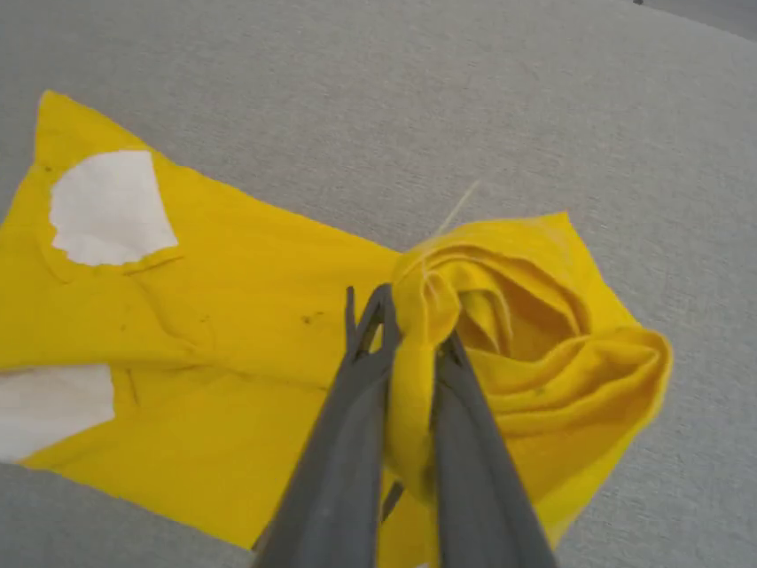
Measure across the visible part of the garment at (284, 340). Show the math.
True size ≈ 15.3 cm
Edge pixels: (237, 544), (313, 221)
Apparent size = sqrt((313 - 237)^2 + (544 - 221)^2) = 332 px
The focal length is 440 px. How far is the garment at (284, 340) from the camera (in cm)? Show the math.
Distance = focal length * true size / apparent size = 440 * 15.3 / 332 = 20.3 cm
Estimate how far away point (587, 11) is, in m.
0.319
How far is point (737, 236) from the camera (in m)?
0.248
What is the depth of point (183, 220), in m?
0.226
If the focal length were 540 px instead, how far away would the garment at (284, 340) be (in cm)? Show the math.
Distance = focal length * true size / apparent size = 540 * 15.3 / 332 = 24.9 cm
